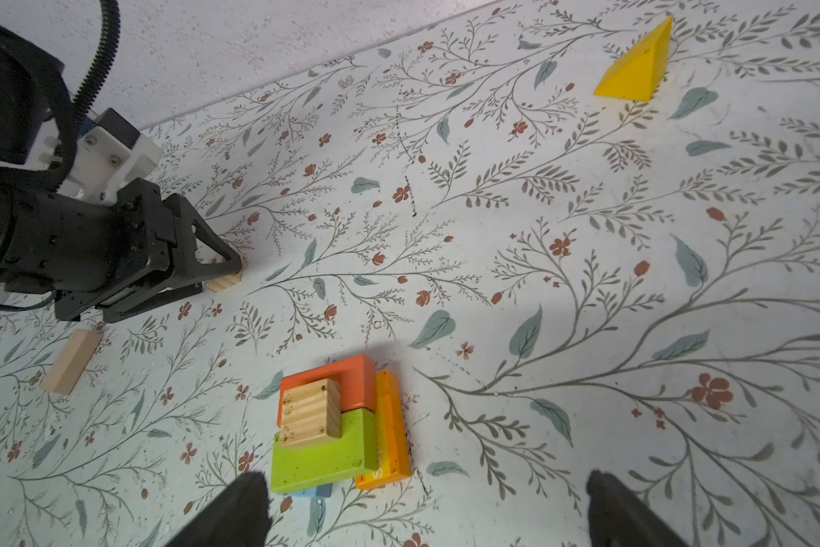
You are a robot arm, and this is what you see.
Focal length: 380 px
Query: How far does the camera sit from the red block at (354, 371)? Tell me briefly.
Result: Looks like 0.226 metres.
Query: How far left/right must the TCP travel to sit in line with the lime-green block at (343, 459)? Tell me briefly.
Result: Roughly 0.044 metres left for the lime-green block at (343, 459).
Query: if the hand moves 0.15 metres straight ahead, does it still fall short of the lime-green block at (343, 459)
Write 1 for yes and 0 for no.
Result: 0
Query: For this image, determine the depth of the yellow block at (633, 76). Tell me briefly.
Result: About 0.264 metres.
Query: Sideways, where's the yellow block at (633, 76) compared to the fingertips? Tell me briefly.
Result: 0.146 metres right to line up with the yellow block at (633, 76).
Query: How far do I shift left or right to line up with the red block at (354, 371)? Tell me briefly.
Result: From here, 0.042 metres left.
